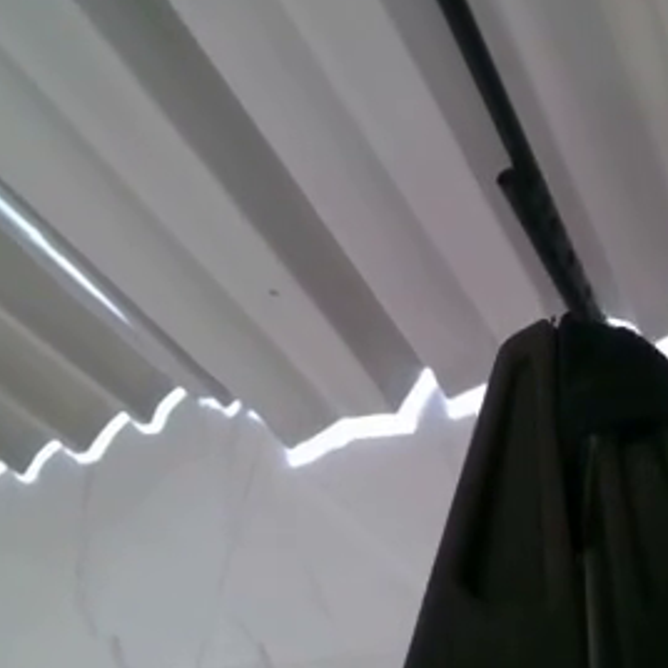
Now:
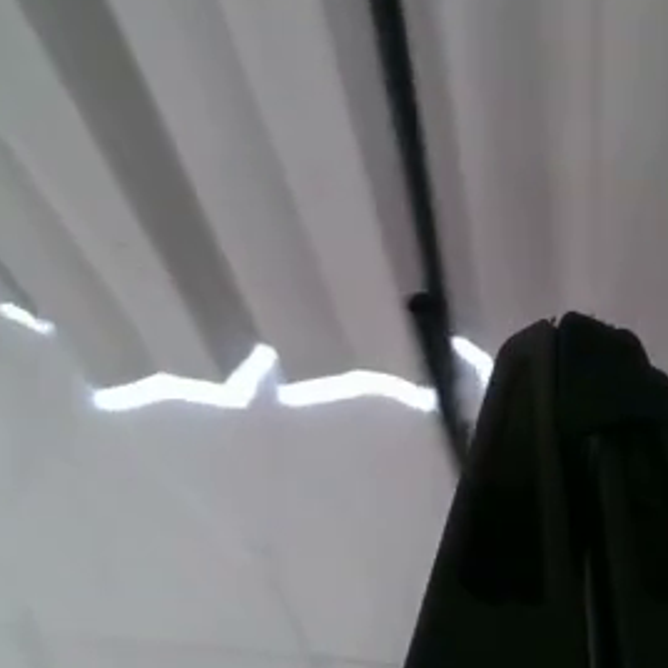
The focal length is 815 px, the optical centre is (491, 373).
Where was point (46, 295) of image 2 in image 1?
[228, 375]
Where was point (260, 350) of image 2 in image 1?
[423, 372]
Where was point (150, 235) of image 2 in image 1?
[300, 277]
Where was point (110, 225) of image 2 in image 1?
[265, 277]
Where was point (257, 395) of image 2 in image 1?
[426, 415]
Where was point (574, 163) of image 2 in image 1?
[659, 86]
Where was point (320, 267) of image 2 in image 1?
[453, 269]
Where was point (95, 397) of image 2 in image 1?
[289, 455]
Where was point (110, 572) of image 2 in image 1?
[327, 599]
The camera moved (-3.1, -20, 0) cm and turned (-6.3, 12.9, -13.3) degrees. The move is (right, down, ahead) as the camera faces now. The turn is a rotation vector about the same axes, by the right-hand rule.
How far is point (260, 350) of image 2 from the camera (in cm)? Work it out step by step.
In image 1: (423, 372)
Lens distortion: small
With the camera's turn undone = (423, 372) rotated by (6.3, -12.9, 13.3) degrees = (245, 242)
Disparity in y = 242 - 350 = -108 px
Pixels from centre = 242 - 373 = -131 px
Depth = (focal length * move down - pixels from centre * move ahead) / disparity = (815 * (-20) - (-131) * 0) / (-108) = (-16300 - 0) / (-108) = -16300 / (-108) = 150.9 cm
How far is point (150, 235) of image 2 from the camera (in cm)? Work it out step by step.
In image 1: (300, 277)
Lens distortion: small
With the camera's turn undone = (300, 277) rotated by (6.3, -12.9, 13.3) degrees = (129, 104)
Disparity in y = 104 - 235 = -131 px
Pixels from centre = 104 - 373 = -269 px
Depth = (focal length * move down - pixels from centre * move ahead) / disparity = (815 * (-20) - (-269) * 0) / (-131) = (-16300 - 0) / (-131) = -16300 / (-131) = 124.4 cm
